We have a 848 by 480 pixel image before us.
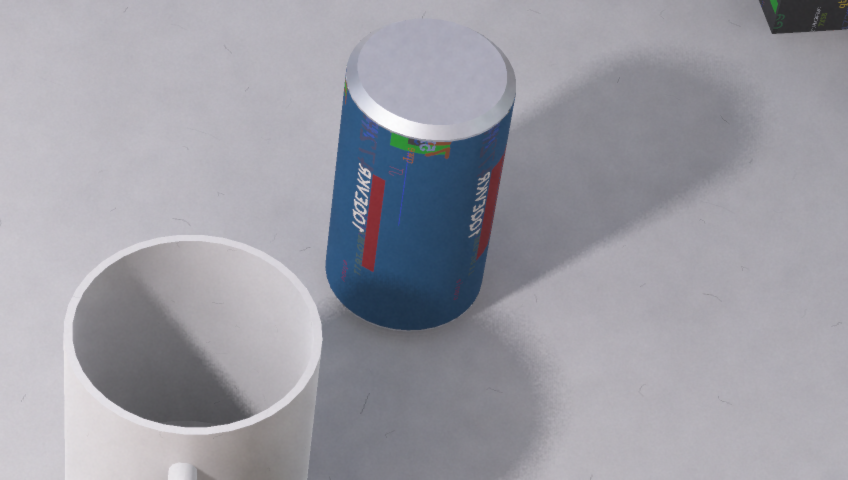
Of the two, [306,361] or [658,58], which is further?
[658,58]

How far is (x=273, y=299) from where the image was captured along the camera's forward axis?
924 millimetres

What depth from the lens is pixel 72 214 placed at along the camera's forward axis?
1.066 m

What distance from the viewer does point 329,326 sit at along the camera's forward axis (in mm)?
1040

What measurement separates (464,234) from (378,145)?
0.061 m

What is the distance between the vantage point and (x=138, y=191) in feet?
3.538

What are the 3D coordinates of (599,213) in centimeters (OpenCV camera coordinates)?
(7.6, -1.2, 109.7)

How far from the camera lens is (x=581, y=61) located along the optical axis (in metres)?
1.158

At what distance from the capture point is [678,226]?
1.096 meters

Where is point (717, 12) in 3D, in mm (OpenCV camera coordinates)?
(138, -107, 1190)

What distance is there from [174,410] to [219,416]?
18mm

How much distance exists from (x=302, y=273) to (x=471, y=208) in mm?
100

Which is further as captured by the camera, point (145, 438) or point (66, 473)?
point (66, 473)

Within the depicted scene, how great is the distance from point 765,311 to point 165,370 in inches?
10.39

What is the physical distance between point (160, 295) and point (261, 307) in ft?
0.124

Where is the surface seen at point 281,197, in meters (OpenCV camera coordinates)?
(-0.061, -0.018, 1.084)

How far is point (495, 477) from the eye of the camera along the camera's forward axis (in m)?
0.997

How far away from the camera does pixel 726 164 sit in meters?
1.124

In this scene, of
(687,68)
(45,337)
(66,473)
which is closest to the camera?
(66,473)

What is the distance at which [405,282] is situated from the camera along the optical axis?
1013 millimetres

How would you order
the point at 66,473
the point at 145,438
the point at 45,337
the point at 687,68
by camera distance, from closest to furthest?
the point at 145,438 < the point at 66,473 < the point at 45,337 < the point at 687,68

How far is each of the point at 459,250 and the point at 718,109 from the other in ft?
0.638

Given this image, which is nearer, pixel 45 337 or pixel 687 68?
pixel 45 337
